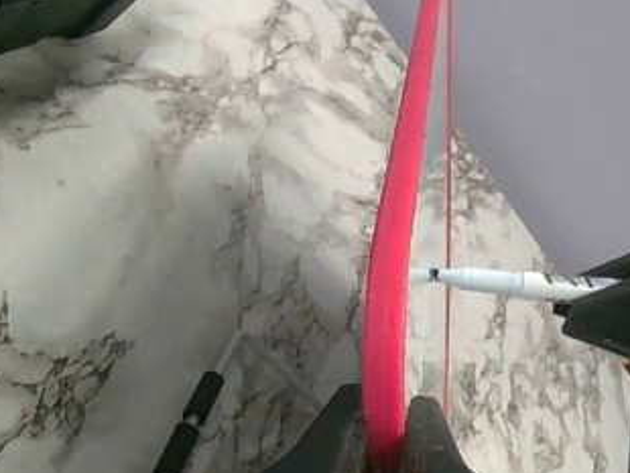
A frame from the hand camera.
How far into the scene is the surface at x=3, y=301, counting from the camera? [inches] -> 12.8 in.
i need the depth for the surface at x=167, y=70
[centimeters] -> 49.9 cm.
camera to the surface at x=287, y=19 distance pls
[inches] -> 26.3 in.
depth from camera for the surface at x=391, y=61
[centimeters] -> 79.8 cm.
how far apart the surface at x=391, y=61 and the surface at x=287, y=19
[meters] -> 0.162 m.
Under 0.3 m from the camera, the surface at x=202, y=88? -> No.
